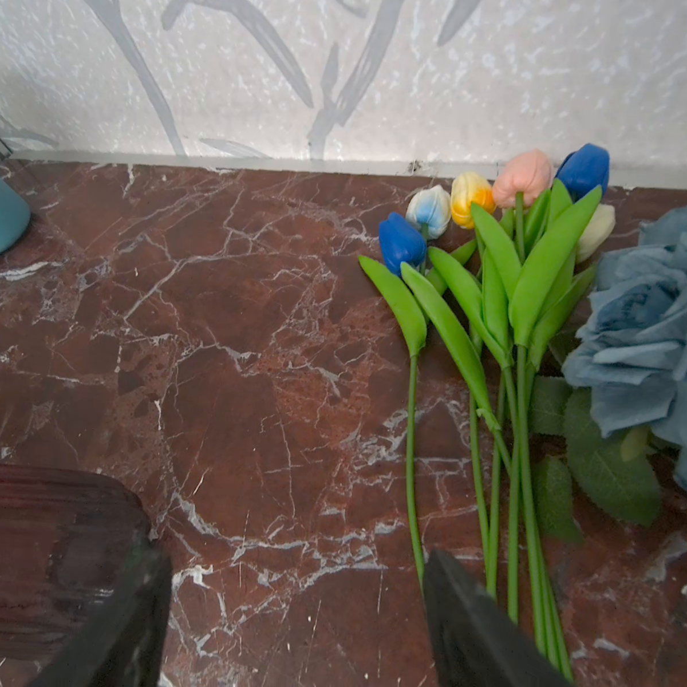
Sweeping the pink tulip near column 526, row 175 closer to the blue tulip near column 401, row 239: fingers go on which side of the pink tulip near column 526, row 175, left or right, in the camera view? Return JSON.
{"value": "right"}
If a cloth is pulled across the picture starting from the left edge, which gets covered first: the pink tulip near column 526, row 175 or the blue tulip near column 401, row 239? Return JSON.
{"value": "the blue tulip"}
